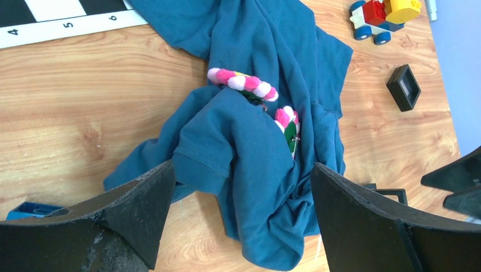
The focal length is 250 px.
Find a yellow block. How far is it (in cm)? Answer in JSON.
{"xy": [401, 13], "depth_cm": 39.4}
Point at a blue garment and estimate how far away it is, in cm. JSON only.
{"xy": [257, 38], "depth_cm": 25.4}
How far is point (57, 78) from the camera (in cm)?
20.0
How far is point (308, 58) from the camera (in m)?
0.32
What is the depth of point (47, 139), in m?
0.19
